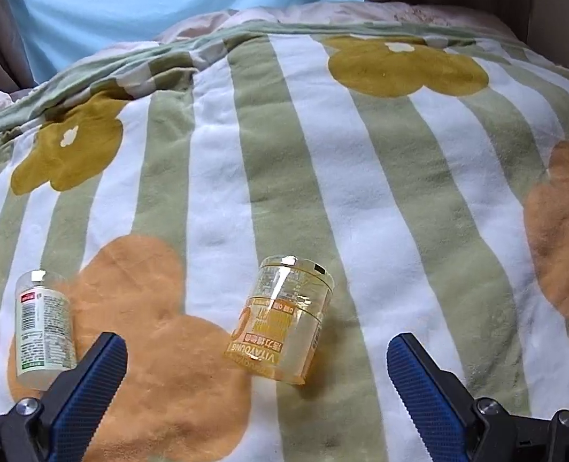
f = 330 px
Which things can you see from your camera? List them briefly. I can see two labelled containers, a striped cloth with flower shapes, some fabric at the back and my own gripper fingers.
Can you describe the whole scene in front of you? I see a striped green and white cloth with large orange and mustard-yellow flower shapes on it. A clear container with orange printing and a shiny lid stands near the middle, and another container with a printed white and green label is at the left. The dark fingers of my gripper show at the lower edges.
Compute the depth of the spot at pixel (127, 428) in camera coordinates. I need it in m. No need to be exact. Number only. 0.22
The spot at pixel (200, 320) nearer to the lens than the spot at pixel (227, 445)? (Y/N) N
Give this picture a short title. Two containers on striped floral fabric
Estimate depth: the point at (42, 329). I need it in m. No need to be exact. Number only. 0.22
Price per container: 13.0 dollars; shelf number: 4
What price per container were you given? The price given is 13.0 dollars per container.
